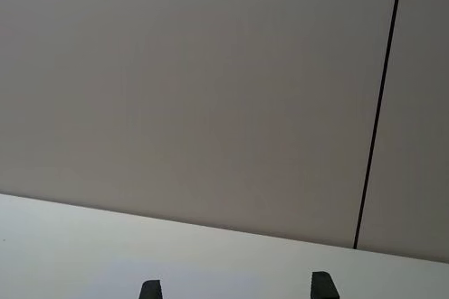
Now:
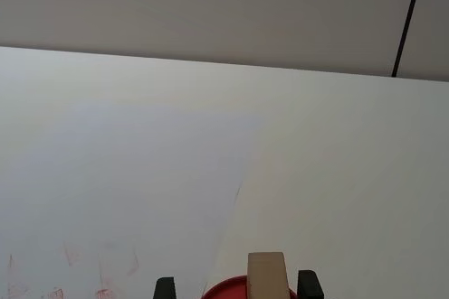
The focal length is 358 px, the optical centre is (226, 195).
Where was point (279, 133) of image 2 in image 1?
[271, 292]
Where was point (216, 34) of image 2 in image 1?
[221, 207]
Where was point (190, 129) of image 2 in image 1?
[202, 285]
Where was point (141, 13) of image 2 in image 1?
[164, 187]
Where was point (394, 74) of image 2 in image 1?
[354, 247]
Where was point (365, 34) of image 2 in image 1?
[331, 218]
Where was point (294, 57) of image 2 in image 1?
[280, 228]
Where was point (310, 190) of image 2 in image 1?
out of view
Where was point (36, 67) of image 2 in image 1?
[72, 220]
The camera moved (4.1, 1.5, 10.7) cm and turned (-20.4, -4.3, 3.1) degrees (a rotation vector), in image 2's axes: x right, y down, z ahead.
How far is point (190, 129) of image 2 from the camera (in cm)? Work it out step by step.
Same point in image 1: (202, 285)
Lens distortion: small
With the camera's turn undone = (202, 285) rotated by (20.4, 4.3, -3.1) degrees = (231, 156)
Shift in x = 231 - 190 = 41 px
Pixels from centre = 231 - 226 = 5 px
Depth = (focal length * move right - pixels from centre * move ahead) / shift = (358 * 4.1 - 5 * 10.7) / 41 = (1467.8 - 53.5) / 41 = 1414.3 / 41 = 34.5 cm
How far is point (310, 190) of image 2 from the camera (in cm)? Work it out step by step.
Same point in image 1: out of view, so can't triangulate
Estimated depth ~ 28.2 cm
